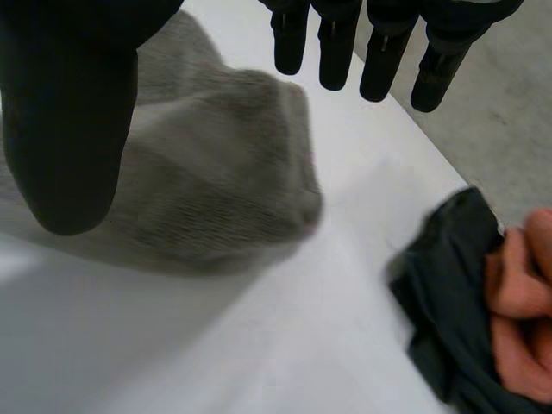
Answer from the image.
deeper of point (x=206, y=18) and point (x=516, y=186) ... Point (x=516, y=186)
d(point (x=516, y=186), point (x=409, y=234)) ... 366 millimetres
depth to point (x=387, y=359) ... 264 millimetres
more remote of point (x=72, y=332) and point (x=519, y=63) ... Point (x=519, y=63)
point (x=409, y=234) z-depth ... 390 millimetres
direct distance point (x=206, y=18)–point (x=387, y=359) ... 385 millimetres
